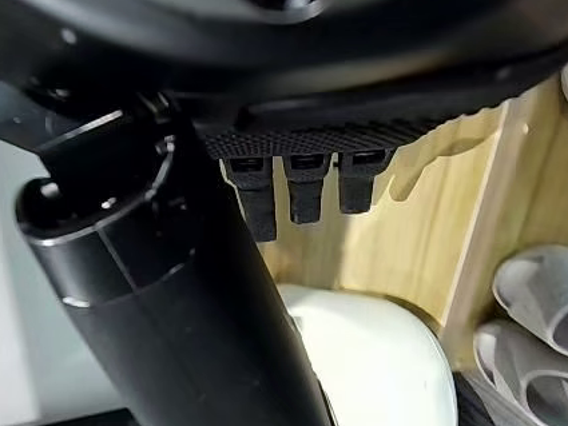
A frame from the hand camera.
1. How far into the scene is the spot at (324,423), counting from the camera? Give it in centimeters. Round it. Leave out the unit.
8
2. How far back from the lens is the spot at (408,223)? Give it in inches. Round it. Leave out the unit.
9
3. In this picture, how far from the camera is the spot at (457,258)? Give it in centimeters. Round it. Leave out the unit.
19
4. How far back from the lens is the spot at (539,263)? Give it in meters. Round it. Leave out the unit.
0.45
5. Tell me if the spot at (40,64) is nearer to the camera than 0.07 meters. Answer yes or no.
Yes
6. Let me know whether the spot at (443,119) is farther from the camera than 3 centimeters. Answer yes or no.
Yes
